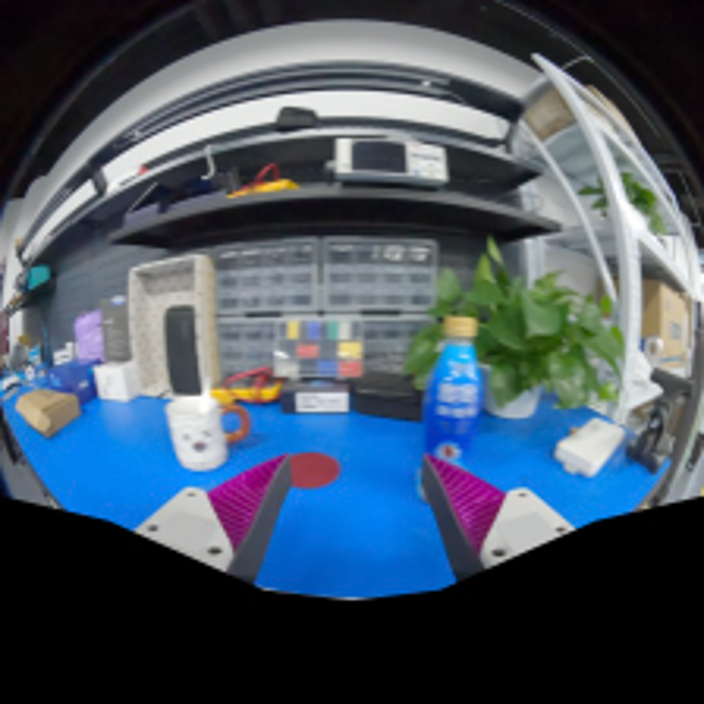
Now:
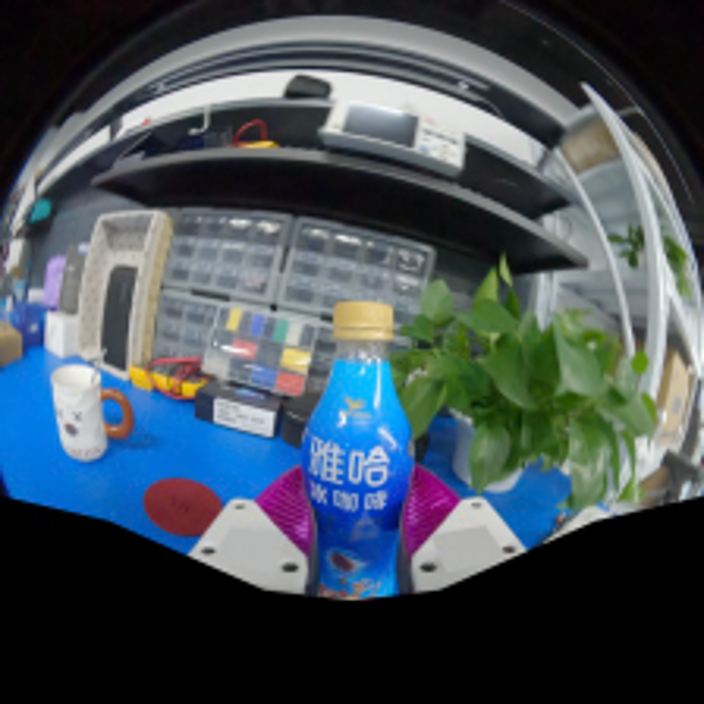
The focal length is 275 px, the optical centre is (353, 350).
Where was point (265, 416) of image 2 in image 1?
[340, 397]
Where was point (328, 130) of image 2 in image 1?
[339, 170]
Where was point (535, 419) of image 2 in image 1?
[530, 356]
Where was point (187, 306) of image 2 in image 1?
[244, 328]
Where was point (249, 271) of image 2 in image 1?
[293, 289]
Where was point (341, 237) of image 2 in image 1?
[362, 247]
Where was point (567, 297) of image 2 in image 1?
[553, 251]
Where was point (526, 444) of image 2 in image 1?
[526, 373]
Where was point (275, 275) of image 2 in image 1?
[316, 287]
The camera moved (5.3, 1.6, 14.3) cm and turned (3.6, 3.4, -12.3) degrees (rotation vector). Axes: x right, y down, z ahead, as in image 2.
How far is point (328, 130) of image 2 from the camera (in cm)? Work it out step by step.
Match in image 1: (339, 170)
Lens distortion: too large to triangulate
Estimated depth ≈ 29.5 cm
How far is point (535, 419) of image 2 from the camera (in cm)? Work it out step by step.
Match in image 1: (530, 356)
Lens distortion: too large to triangulate
Estimated depth ≈ 23.2 cm
